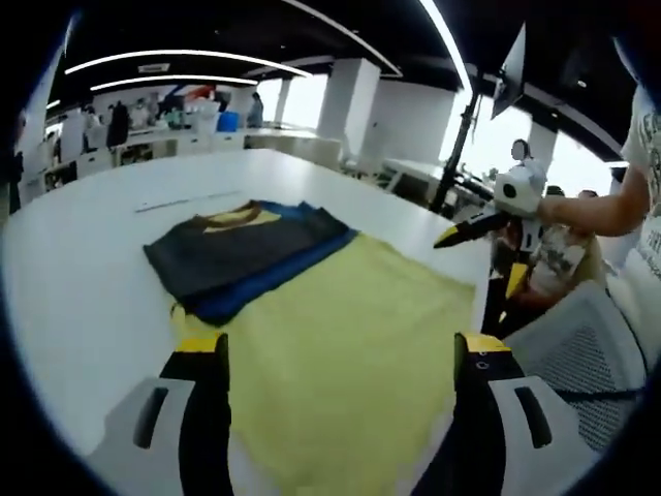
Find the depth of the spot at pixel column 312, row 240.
34 centimetres.
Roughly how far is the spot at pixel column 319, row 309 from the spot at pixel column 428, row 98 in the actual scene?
490 centimetres.
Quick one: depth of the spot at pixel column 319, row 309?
23 centimetres.
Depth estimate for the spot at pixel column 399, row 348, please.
20 centimetres.
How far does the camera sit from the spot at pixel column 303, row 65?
399 centimetres.
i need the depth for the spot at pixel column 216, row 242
28 centimetres.
